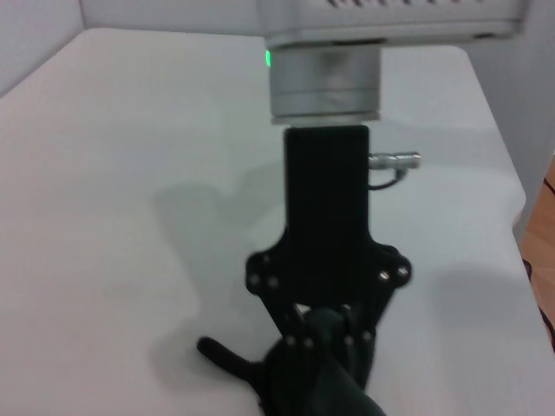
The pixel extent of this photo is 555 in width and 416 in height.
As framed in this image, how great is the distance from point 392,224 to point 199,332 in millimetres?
201

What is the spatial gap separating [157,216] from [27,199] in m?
0.12

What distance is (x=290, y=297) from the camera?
0.919ft

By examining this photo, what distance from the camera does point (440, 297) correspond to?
0.40 meters

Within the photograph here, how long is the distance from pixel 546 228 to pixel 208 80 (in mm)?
1386

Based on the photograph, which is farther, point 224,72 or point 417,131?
point 224,72

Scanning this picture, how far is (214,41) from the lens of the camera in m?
0.83

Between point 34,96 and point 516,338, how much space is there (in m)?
0.59

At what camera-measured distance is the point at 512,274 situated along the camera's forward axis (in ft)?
1.40

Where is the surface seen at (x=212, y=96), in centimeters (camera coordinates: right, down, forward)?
(-7.5, -14.5, 67.4)

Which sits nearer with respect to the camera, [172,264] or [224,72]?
[172,264]

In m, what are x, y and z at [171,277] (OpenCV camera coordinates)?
(-0.079, 0.053, 0.415)

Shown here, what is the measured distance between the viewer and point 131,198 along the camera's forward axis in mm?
497

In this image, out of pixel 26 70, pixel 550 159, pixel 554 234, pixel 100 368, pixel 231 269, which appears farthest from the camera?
pixel 554 234

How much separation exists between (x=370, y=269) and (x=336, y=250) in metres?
0.02

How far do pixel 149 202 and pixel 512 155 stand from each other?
0.69 meters

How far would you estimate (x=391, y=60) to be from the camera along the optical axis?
2.562 feet

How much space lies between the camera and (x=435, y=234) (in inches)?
18.21

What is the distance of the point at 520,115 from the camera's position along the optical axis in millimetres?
873

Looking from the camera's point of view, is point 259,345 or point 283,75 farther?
point 259,345

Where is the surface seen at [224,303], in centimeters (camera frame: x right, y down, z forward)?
(-3.5, 7.0, 39.4)

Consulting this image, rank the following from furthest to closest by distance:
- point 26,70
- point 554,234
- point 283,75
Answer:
point 554,234 → point 26,70 → point 283,75

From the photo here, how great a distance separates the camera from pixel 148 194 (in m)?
0.50
